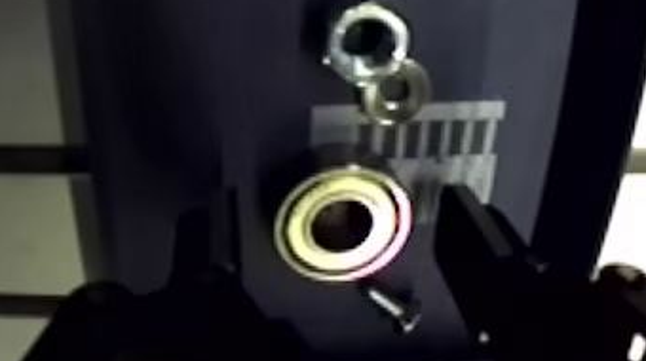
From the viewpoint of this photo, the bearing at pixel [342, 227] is 18.8 cm away.
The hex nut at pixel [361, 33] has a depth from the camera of 16.2 cm.
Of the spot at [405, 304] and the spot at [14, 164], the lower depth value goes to the spot at [14, 164].
